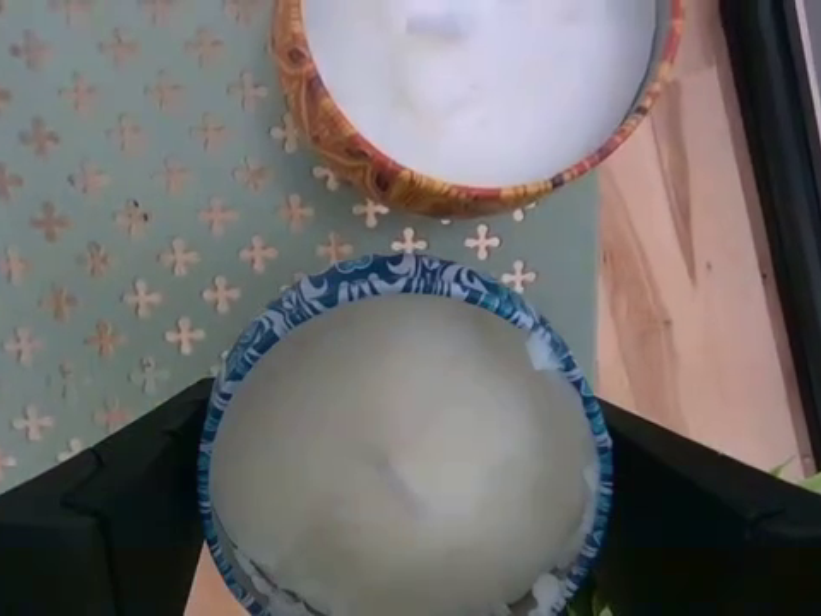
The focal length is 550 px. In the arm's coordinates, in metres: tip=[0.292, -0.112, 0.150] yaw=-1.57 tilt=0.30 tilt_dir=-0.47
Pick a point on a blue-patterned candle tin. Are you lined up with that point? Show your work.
Blue-patterned candle tin: at (414, 274)
Where the gripper would land: (388, 405)
Offset right in the image ~ -0.004 m
Offset up in the image ~ 0.027 m
Image right, in the arm's axes = (cos(yaw), sin(yaw)) = (cos(-1.57), sin(-1.57)) = (0.001, -1.000)
Image up, in the arm's axes = (-sin(yaw), cos(yaw)) = (1.000, 0.001)
Move = offset right * image right + offset up * image up = -0.004 * (0.001, -1.000) + 0.027 * (1.000, 0.001) = (0.027, 0.004) m
New position = tip + move = (0.292, -0.112) + (0.027, 0.004) = (0.319, -0.108) m
Length of the move = sqrt(0.027**2 + 0.004**2) = 0.027 m
Lined up (within 0.02 m)? 0.027 >= 0.02, so no
